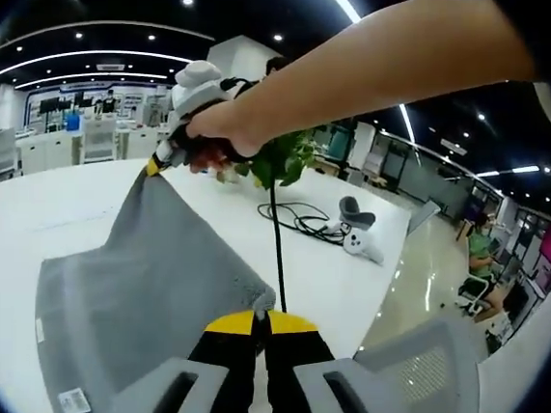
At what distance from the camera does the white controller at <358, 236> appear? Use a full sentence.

From where the picture was taken, the white controller at <358, 236> is about 55.4cm away.

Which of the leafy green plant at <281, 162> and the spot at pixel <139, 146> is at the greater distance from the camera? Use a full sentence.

Seen from the camera, of the leafy green plant at <281, 162> and the spot at pixel <139, 146> the further one is the spot at pixel <139, 146>.

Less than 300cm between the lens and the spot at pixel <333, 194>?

yes

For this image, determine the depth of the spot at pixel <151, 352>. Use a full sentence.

Relative to the camera, the spot at pixel <151, 352> sits at a depth of 16.2cm.

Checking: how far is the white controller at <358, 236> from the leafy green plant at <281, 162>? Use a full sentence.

The straight-line distance between the white controller at <358, 236> and the leafy green plant at <281, 162> is 34.1cm.

